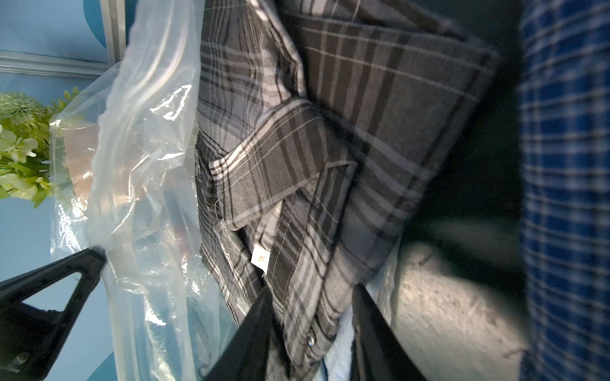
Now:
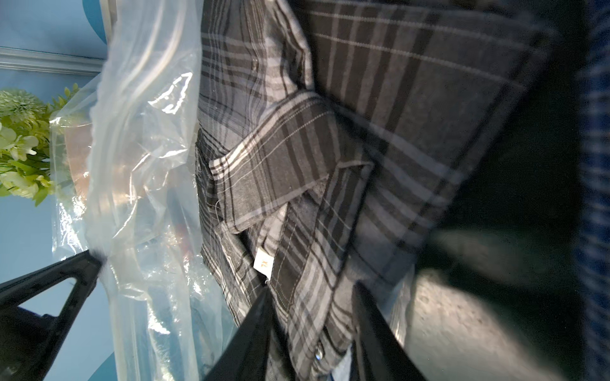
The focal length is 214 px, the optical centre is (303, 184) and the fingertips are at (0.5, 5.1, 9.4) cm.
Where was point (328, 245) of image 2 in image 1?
[318, 237]
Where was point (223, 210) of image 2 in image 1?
[222, 208]
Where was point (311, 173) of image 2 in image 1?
[303, 172]
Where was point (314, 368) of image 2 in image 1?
[307, 354]
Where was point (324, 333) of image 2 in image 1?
[315, 321]
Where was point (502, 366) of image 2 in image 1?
[473, 343]
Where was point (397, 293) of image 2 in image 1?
[380, 280]
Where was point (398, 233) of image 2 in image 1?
[378, 224]
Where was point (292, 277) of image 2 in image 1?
[287, 270]
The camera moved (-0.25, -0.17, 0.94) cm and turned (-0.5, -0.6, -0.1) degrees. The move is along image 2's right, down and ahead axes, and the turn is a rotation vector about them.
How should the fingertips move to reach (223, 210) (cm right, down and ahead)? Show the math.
Match in image 1: (222, 208)
Lens distortion: small
With the camera's turn undone = (222, 208) rotated by (0.5, 0.6, 0.1) degrees = (225, 206)
Shift in y = 206 − 210 = -4 px, too small to triangulate
Estimated depth ≈ 16.5 cm
Right of the camera ≈ -6.2 cm
Down from the camera ≈ 1.8 cm
Offset = (right, down, depth) − fingertips = (-6.2, 1.8, 16.5) − (0.5, 5.1, 9.4) = (-6.7, -3.3, 7.1) cm
Between the fingers? no
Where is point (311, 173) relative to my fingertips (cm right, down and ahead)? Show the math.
Match in image 1: (303, 172)
Lens distortion: small
With the camera's turn undone = (303, 172) rotated by (0.5, 0.6, 0.1) degrees = (305, 170)
Shift in x = 305 − 311 = -6 px, too small to triangulate
Estimated depth ≈ 9.7 cm
Right of the camera = (x − centre x) × depth / focal length = (311 − 303) × 9.7 / 214 = 0.4 cm
Down from the camera = (y − centre y) × depth / focal length = (173 − 184) × 9.7 / 214 = -0.5 cm
Offset = (right, down, depth) − fingertips = (0.4, -0.5, 9.7) − (0.5, 5.1, 9.4) = (-0.1, -5.6, 0.3) cm
Between the fingers? no
